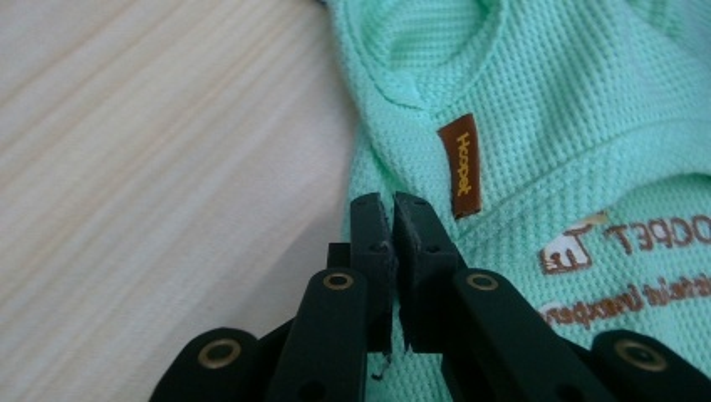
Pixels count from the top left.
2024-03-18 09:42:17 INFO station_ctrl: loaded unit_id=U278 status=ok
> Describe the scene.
A black two-fingered gripper reaches in from the bottom of the view, over a mint-green textured garment. The garment has a small brown tag and brown lettering, and it lies on a pale surface with a wood-like grain.
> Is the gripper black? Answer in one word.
Yes
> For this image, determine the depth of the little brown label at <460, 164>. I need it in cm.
10.2 centimetres
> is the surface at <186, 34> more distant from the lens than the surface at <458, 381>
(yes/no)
yes
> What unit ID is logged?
U278
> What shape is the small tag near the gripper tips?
A narrow rectangle
